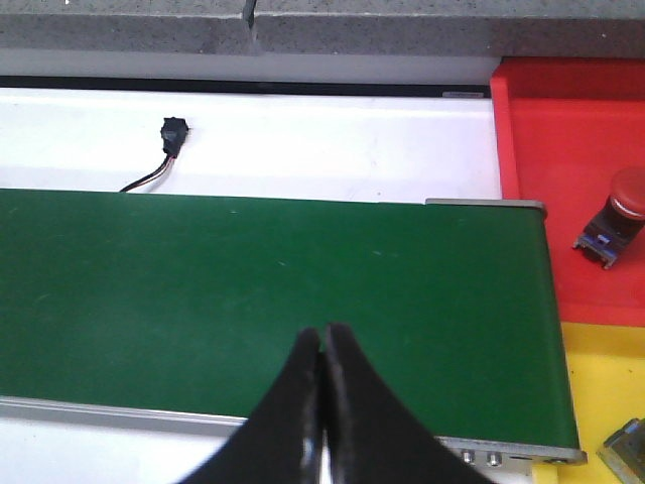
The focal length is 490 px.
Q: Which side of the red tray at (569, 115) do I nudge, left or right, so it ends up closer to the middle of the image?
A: right
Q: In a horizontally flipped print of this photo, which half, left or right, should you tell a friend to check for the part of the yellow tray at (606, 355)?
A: left
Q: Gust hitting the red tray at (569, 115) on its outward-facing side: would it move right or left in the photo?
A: left
